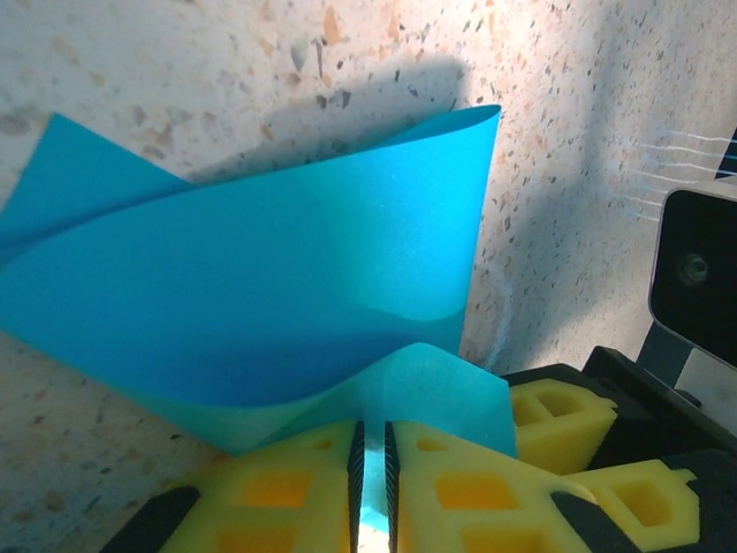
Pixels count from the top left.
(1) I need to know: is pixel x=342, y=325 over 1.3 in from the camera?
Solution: yes
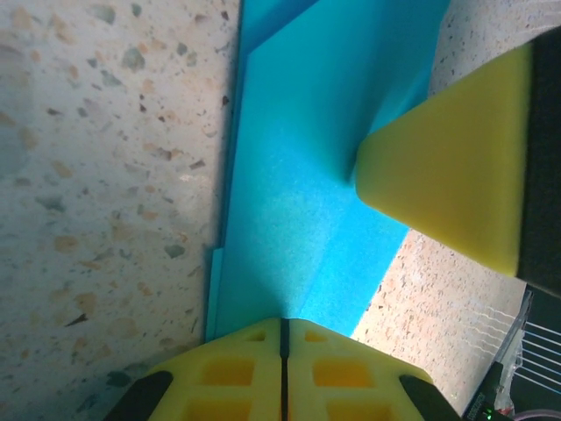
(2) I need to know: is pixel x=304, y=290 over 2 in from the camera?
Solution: yes
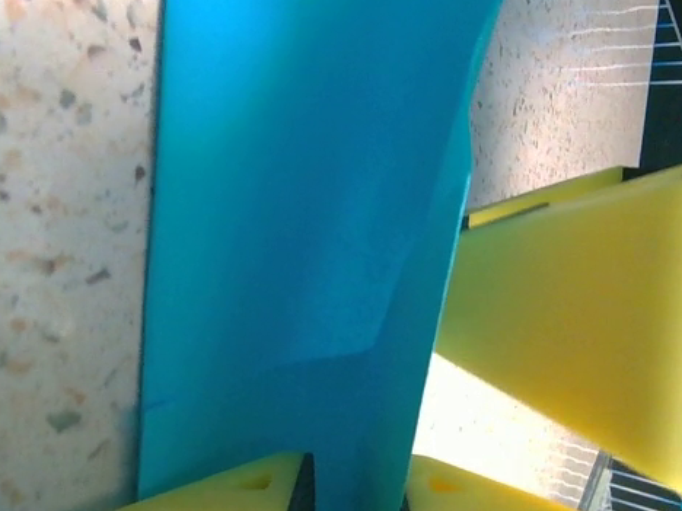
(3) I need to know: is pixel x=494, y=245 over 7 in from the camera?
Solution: no
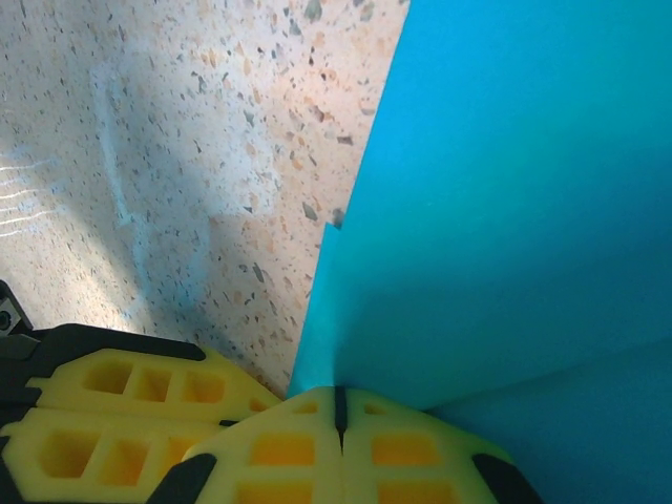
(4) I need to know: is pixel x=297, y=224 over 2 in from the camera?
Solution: yes
